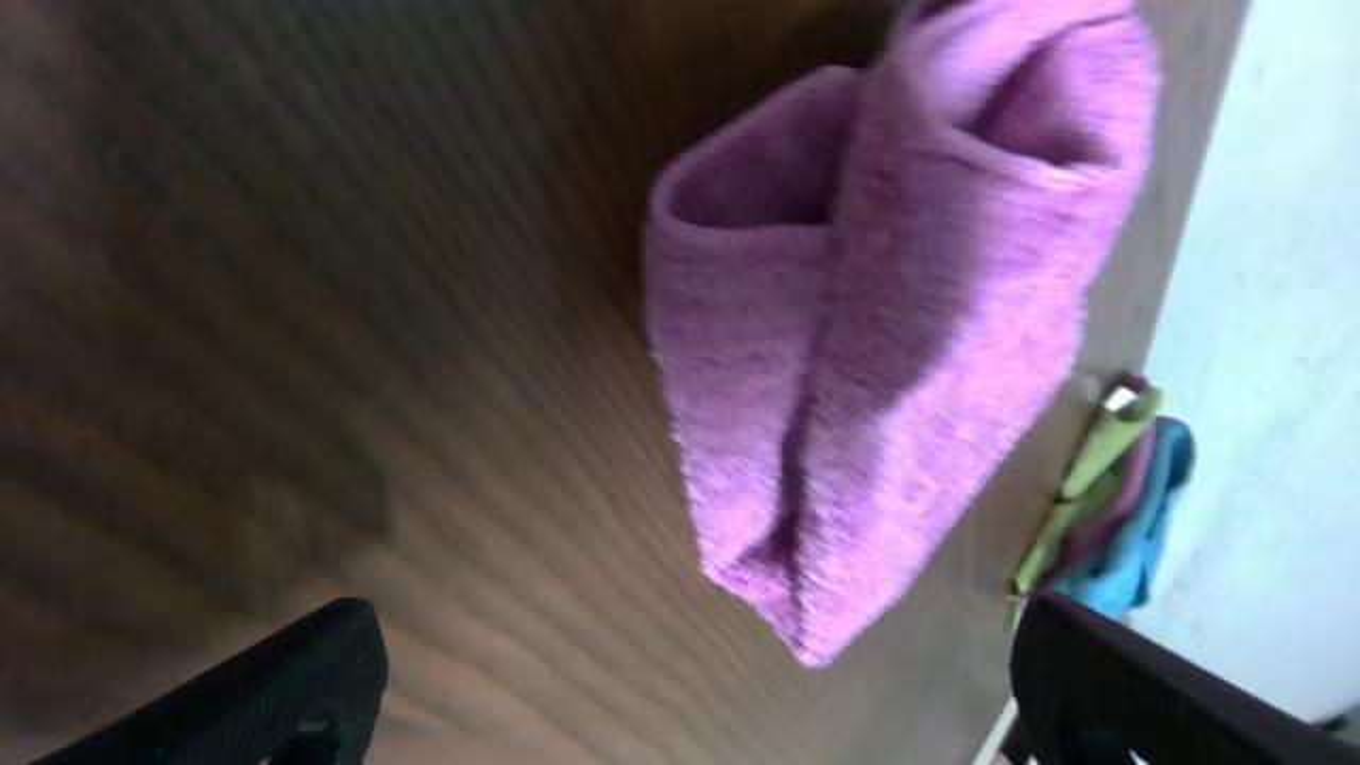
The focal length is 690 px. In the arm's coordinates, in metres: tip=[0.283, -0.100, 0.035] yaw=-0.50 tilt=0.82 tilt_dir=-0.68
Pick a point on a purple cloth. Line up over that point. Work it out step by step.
Purple cloth: at (885, 224)
Where the gripper would land: (488, 473)
Error right in the image ~ 0.053 m
Error up in the image ~ 0.043 m
Image right, in the arm's axes = (cos(yaw), sin(yaw)) = (cos(-0.50), sin(-0.50)) = (0.878, -0.479)
Image up, in the arm's axes = (-sin(yaw), cos(yaw)) = (0.479, 0.878)
Move = error right * image right + error up * image up = 0.053 * (0.878, -0.479) + 0.043 * (0.479, 0.878) = (0.067, 0.012) m
Goal = tip + move = (0.283, -0.100) + (0.067, 0.012) = (0.350, -0.088) m
Distance to move = sqrt(0.067**2 + 0.012**2) = 0.068 m
Lined up before the move (within 0.02 m)? 0.068 >= 0.02, so no
